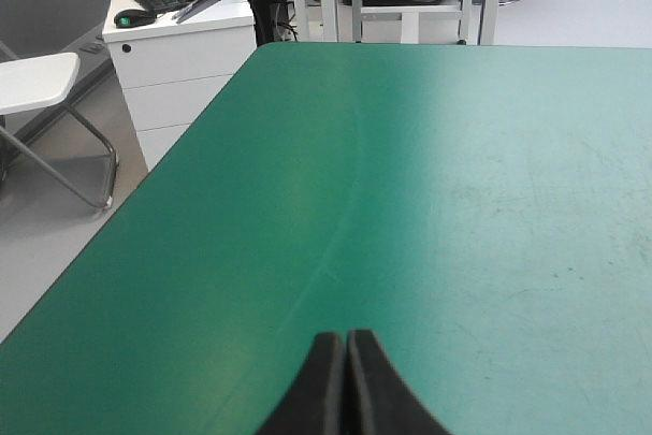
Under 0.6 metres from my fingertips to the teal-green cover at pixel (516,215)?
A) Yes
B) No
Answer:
A) Yes
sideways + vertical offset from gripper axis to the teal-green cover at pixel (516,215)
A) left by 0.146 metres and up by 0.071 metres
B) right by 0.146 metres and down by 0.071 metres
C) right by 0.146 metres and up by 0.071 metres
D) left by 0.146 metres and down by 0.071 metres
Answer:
B) right by 0.146 metres and down by 0.071 metres
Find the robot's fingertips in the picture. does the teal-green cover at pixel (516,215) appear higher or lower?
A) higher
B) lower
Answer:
A) higher
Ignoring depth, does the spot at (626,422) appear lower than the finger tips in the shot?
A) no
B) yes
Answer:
B) yes
